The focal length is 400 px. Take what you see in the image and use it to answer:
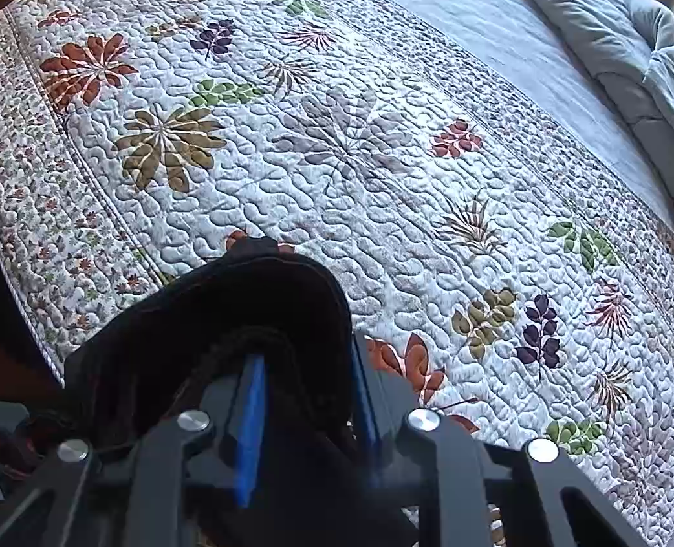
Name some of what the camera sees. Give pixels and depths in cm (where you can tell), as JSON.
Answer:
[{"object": "floral quilt", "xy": [305, 136], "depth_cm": 46.9}, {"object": "pants", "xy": [266, 297]}]

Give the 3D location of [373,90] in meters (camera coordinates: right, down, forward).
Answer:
(0.054, -0.256, 0.523)

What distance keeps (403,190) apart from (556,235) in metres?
0.222

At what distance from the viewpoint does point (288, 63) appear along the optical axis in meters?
0.516

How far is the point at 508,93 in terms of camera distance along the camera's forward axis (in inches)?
23.26

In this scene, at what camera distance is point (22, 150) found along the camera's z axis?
1.284ft

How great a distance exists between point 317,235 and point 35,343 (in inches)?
13.31

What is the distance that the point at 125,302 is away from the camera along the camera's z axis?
361 mm

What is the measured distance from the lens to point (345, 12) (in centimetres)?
60.2

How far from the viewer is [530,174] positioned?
51.7 centimetres

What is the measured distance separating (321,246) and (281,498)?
10.02 inches

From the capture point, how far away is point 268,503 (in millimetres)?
310

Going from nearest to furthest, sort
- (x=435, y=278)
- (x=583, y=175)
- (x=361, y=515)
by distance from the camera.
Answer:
(x=361, y=515) < (x=435, y=278) < (x=583, y=175)

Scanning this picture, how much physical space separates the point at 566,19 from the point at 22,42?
117.5 cm

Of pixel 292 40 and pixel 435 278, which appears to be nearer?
pixel 435 278

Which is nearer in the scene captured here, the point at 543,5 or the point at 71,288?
the point at 71,288

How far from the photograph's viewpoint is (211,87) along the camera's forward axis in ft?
1.568

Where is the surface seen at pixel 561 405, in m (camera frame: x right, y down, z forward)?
(0.255, 0.150, 0.385)
